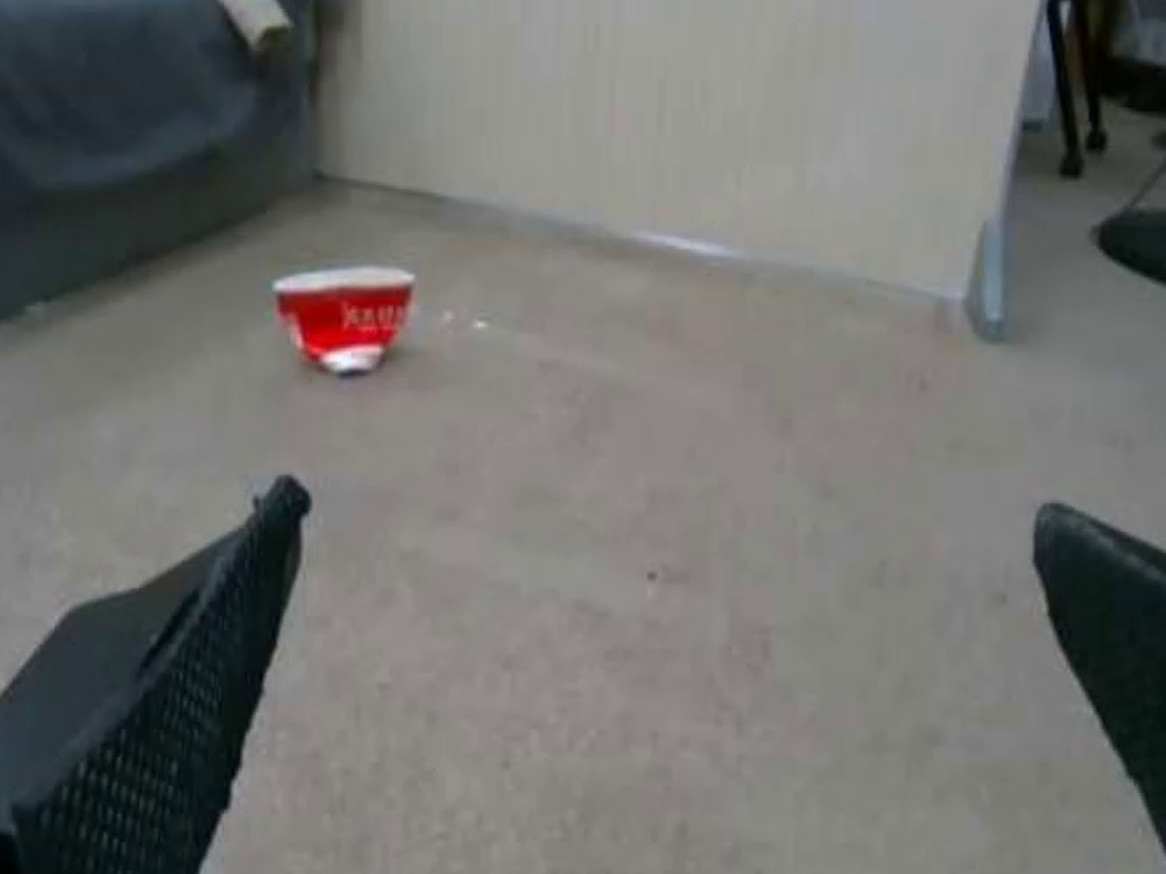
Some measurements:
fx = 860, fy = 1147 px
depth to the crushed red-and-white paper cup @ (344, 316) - 98.9 cm
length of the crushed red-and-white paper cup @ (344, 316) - 13.9 cm
